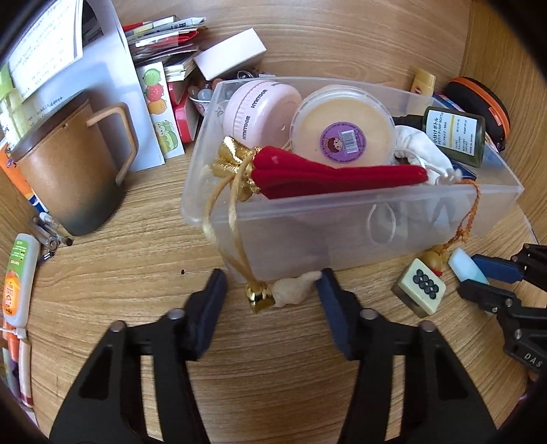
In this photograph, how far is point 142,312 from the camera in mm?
109

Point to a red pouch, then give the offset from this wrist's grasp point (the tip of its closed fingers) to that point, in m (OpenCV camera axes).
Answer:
(328, 178), offset (0.018, -0.048, -0.066)

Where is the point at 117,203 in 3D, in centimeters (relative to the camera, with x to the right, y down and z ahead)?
(-14.7, -1.7, 16.0)

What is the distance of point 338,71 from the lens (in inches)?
9.93

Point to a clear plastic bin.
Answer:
[342, 236]

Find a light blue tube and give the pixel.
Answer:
[465, 266]

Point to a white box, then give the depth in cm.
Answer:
[229,58], 16.6 cm

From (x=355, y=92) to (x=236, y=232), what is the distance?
0.100m

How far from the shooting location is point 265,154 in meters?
0.079

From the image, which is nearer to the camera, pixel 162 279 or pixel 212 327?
pixel 212 327

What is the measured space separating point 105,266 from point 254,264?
13.0 cm

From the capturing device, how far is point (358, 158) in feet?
0.403

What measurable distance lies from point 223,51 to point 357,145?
171 mm

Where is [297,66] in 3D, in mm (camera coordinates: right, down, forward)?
(36, -223, 242)

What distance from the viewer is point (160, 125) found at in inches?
6.79

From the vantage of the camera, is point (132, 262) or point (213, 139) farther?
point (132, 262)

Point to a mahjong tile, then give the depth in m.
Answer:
[419,290], 0.102 m

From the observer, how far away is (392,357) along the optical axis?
0.050 meters

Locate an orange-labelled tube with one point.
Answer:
[19, 277]

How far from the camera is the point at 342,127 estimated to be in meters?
0.111

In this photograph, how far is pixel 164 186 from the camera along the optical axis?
179 mm

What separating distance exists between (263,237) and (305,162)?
1.23 inches

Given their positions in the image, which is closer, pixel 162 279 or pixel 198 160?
pixel 198 160
